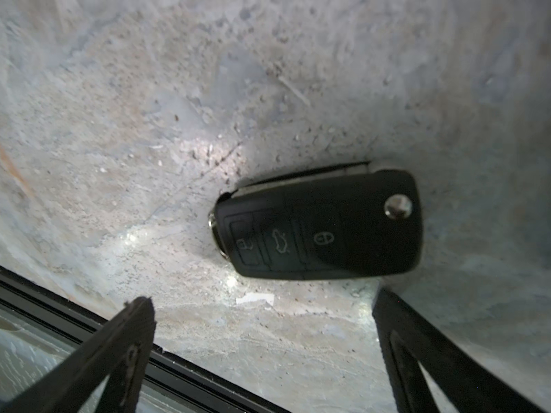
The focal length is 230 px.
Of the counter seen at [108, 143] and the car key seen at [316, 224], the lower depth value goes to the car key.
The z-distance from the camera to point [1, 293] is 16.0 cm.
Between point [448, 226] and point [219, 340], the object deeper in the scene is point [219, 340].
In this image, the depth of point [337, 139] is roughly 7.7 cm.
The depth of point [506, 285] is 8.6 cm.
In this image, the depth of point [349, 28] is roughly 6.6 cm.
